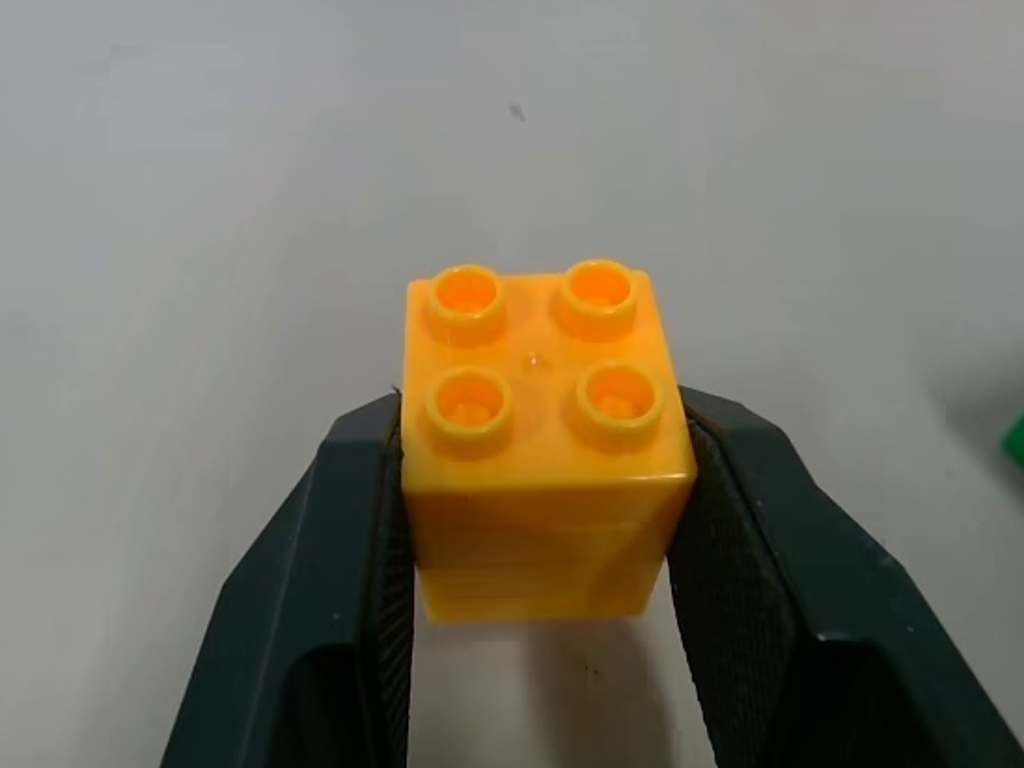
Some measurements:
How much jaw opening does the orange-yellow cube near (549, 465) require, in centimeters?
About 3.1 centimetres.
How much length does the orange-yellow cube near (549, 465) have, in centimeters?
About 4.6 centimetres.
